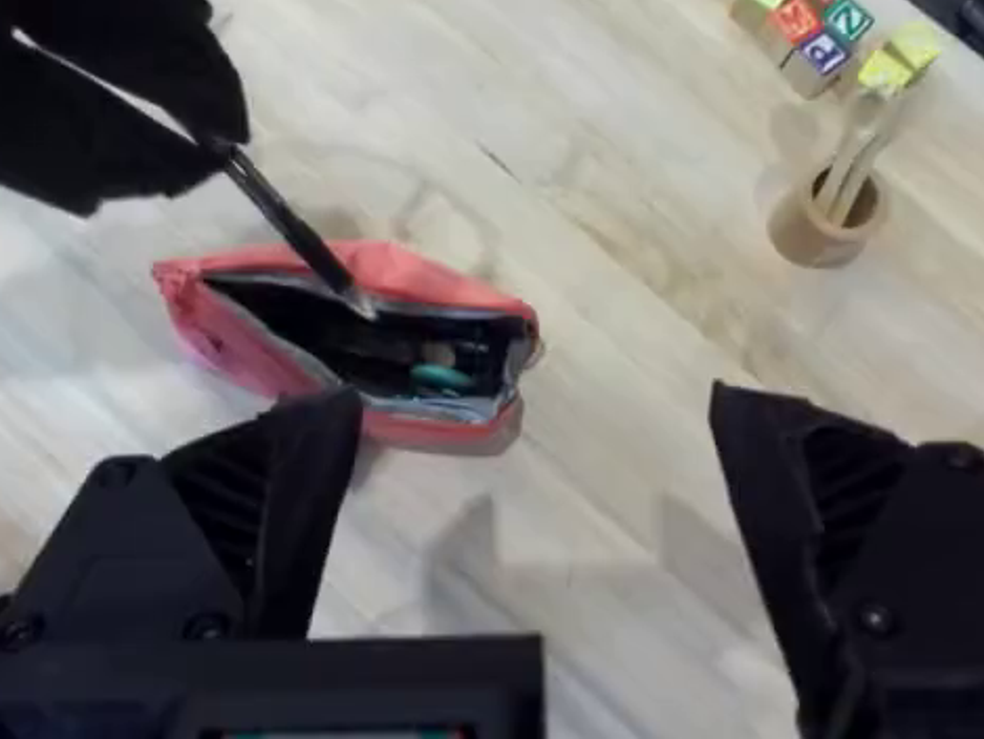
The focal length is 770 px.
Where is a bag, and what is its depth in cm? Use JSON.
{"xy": [435, 360], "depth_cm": 47.6}
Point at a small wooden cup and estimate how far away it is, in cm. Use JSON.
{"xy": [819, 244], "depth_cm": 50.2}
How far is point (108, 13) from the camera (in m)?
0.239
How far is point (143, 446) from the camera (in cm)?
48.5
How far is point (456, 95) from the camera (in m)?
0.548
